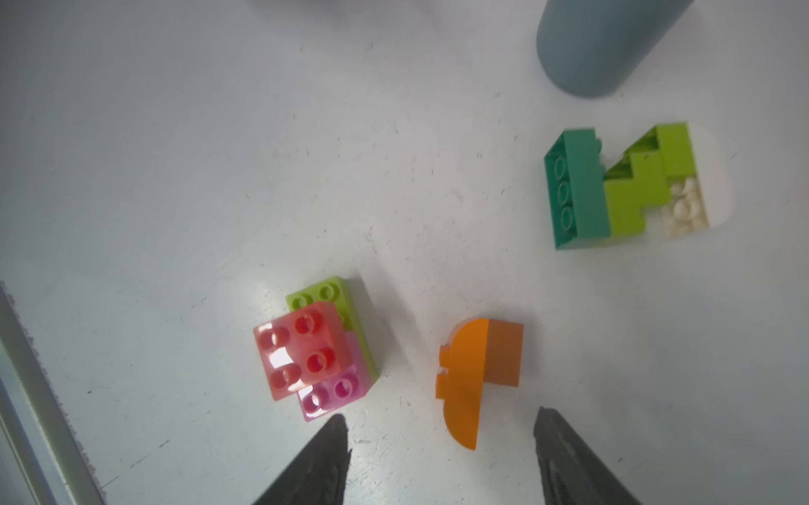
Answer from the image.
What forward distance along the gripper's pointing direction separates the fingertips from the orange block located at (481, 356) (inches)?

The orange block located at (481, 356) is 2.1 inches ahead.

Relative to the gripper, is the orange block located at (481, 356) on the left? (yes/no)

No

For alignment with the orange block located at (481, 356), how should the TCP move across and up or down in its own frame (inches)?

To line the gripper up with the orange block located at (481, 356) in its own frame, it should move 1.0 inches to the right and 0.8 inches down.

